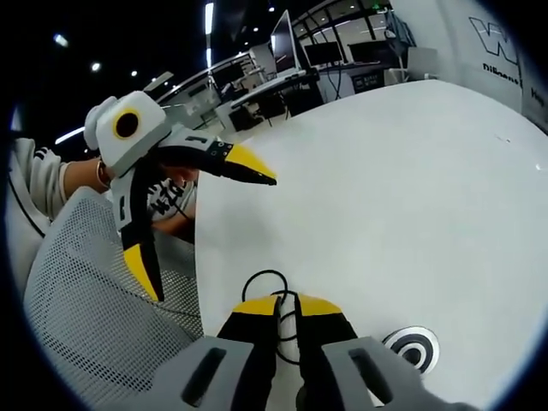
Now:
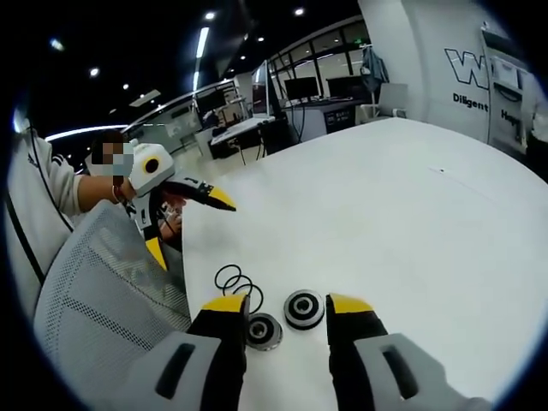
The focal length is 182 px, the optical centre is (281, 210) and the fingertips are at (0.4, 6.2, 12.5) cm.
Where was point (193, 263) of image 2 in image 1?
[209, 261]
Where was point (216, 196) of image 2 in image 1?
[239, 161]
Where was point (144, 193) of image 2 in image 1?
[125, 171]
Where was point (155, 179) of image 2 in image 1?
[138, 145]
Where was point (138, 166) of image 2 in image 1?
[105, 128]
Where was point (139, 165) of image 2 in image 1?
[106, 127]
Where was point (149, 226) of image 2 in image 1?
[129, 224]
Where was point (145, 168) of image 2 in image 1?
[116, 130]
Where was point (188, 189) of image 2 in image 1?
[193, 154]
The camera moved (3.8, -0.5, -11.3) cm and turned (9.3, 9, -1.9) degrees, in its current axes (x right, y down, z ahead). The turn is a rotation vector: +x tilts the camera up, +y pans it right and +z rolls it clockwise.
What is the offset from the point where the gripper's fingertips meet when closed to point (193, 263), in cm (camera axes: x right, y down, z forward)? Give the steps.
Same point in image 1: (209, 261)
Lens distortion: too large to triangulate
Depth by eye ≈ 28.0 cm
Right of the camera ≈ -15.4 cm
Down from the camera ≈ 9.2 cm
From the fingertips = (right, down, depth) - fingertips = (-15.4, 9.2, 28.0) - (0.4, 6.2, 12.5) = (-15.8, 3.0, 15.5) cm
Would closing now pinch that exact spot? no
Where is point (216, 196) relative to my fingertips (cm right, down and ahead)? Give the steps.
Same point in image 1: (239, 161)
Lens distortion: small
Without the rotation = (239, 161) rotated by (-9.3, -9, 1.9) degrees = (211, 188)
Shift in y = 188 - 196 = -8 px, too small to triangulate
Depth by eye ≈ 26.1 cm
Right of the camera ≈ -9.8 cm
Down from the camera ≈ -2.1 cm
From the fingertips = (right, down, depth) - fingertips = (-9.8, -2.1, 26.1) - (0.4, 6.2, 12.5) = (-10.2, -8.3, 13.6) cm
Would closing now pinch that exact spot? no
